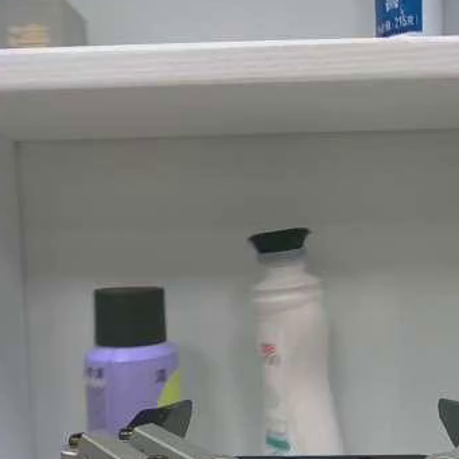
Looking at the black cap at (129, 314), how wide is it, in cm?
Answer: Roughly 3 centimeters.
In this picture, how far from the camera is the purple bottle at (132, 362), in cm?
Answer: Somewhere near 24 centimeters.
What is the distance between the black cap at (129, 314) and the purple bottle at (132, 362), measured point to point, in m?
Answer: About 0.02 meters apart.
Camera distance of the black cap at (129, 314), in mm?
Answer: 244 millimeters.
